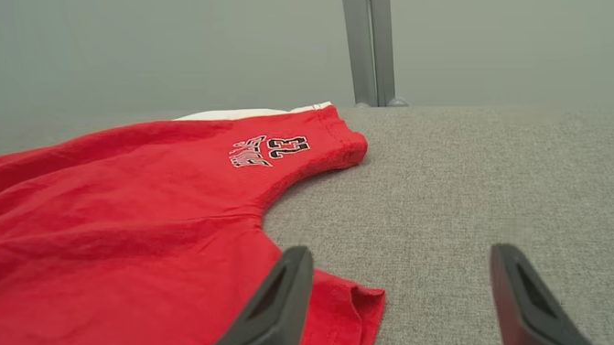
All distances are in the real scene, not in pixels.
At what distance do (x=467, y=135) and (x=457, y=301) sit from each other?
18.2cm

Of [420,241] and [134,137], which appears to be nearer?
[420,241]

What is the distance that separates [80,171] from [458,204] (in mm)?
255

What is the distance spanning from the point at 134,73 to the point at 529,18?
25.46 inches

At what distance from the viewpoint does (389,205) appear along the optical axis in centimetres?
28.0

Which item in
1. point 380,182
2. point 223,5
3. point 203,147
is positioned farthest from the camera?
point 223,5

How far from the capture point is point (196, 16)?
2.527 ft

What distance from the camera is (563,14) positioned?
0.627m

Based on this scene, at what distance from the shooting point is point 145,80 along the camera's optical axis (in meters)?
0.851

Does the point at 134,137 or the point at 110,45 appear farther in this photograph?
the point at 110,45

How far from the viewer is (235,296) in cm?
22.8

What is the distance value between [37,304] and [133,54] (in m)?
0.647

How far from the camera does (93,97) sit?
89.4 centimetres

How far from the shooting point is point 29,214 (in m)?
0.307

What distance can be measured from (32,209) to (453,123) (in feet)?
1.023

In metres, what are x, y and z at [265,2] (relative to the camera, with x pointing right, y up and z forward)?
(-0.056, 0.254, 0.732)

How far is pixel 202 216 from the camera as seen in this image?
11.09 inches

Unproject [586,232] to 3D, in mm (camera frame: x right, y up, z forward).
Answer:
(155, -33, 229)

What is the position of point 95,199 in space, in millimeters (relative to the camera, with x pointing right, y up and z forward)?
(-134, -19, 318)

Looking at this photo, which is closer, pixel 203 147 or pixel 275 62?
pixel 203 147

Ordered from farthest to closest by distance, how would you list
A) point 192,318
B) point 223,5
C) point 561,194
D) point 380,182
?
point 223,5 → point 380,182 → point 561,194 → point 192,318

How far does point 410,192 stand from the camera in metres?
0.289

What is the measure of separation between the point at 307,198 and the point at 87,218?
0.137 meters
